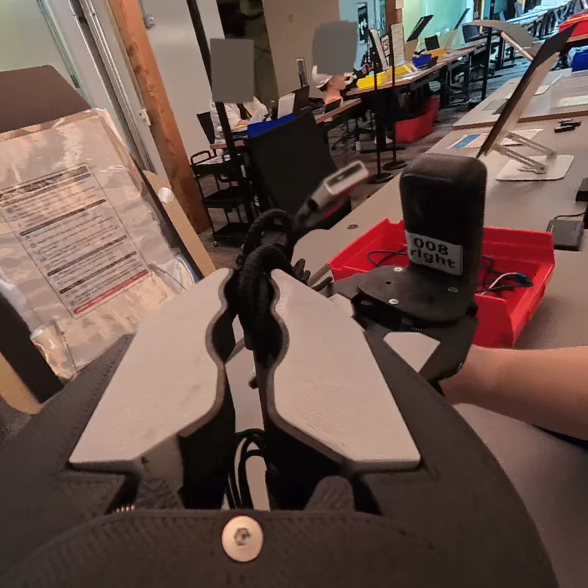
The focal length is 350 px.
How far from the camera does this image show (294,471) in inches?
2.85

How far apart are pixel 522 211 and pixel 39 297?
109.1cm

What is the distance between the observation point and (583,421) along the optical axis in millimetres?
328

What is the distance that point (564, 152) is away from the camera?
1.286m

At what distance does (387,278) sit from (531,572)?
217 mm

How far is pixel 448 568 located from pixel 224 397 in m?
0.047

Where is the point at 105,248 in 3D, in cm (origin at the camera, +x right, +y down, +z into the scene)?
(-26.9, -6.4, 46.1)

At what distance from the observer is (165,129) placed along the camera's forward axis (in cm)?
283.6

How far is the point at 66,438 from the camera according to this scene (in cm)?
6.2

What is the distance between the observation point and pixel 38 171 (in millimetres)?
407

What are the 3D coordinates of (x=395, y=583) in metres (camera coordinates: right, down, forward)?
(0.013, 0.038, 0.047)

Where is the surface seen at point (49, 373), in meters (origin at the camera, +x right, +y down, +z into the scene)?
(-0.308, 0.099, 0.397)

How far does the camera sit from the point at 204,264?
1.871 feet

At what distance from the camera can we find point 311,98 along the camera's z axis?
3.340 metres

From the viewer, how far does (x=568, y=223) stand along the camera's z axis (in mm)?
847
